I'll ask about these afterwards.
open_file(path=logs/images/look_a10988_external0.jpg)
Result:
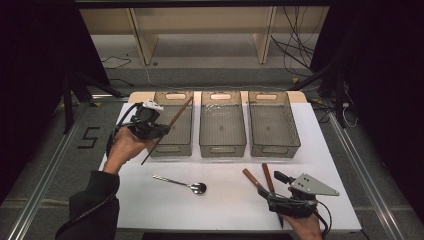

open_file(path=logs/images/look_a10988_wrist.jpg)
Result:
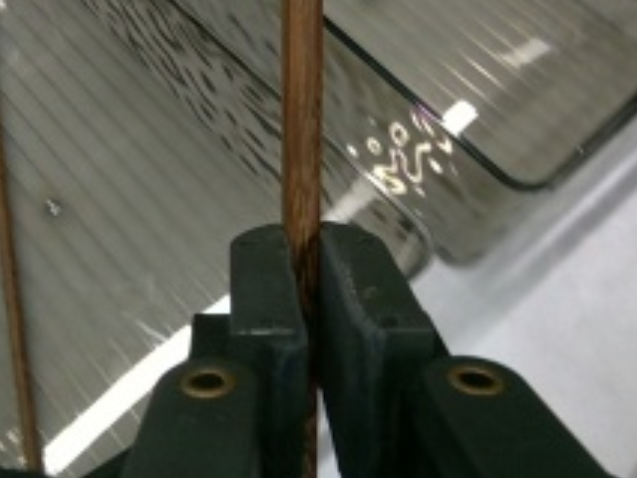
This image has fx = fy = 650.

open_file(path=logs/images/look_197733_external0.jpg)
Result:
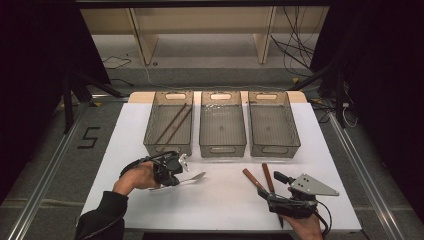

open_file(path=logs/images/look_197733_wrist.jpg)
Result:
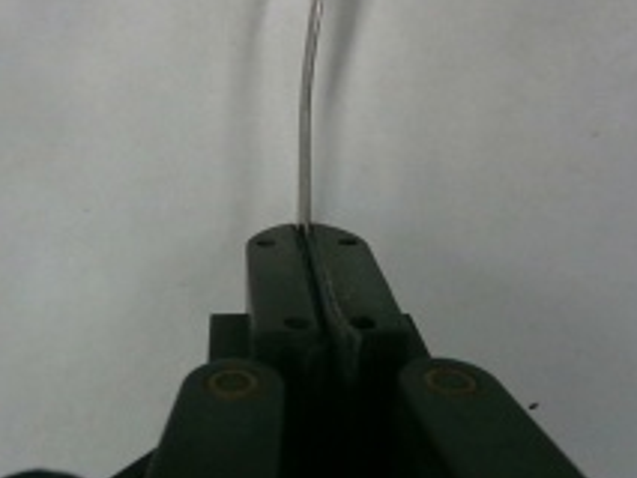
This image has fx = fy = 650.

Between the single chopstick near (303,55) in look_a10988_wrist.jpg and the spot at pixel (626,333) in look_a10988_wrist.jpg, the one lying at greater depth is the spot at pixel (626,333) in look_a10988_wrist.jpg.
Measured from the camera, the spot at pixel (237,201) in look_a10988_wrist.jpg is 27.6 centimetres away.
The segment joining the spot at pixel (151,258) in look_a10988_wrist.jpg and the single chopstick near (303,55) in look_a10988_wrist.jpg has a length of 19.1 centimetres.
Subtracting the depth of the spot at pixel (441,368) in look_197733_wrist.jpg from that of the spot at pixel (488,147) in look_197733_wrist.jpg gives 4.2 centimetres.
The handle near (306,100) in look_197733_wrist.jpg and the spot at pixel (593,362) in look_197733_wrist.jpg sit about 7.1 centimetres from each other.
